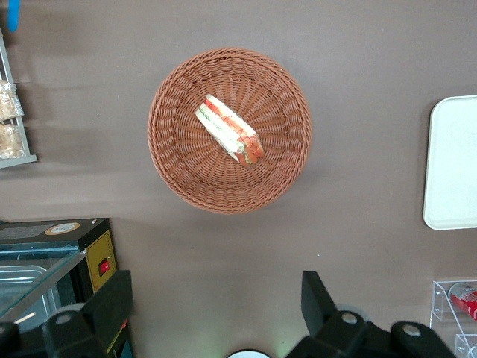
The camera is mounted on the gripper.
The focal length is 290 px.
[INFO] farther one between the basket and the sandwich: the basket
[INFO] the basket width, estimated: 0.291 m
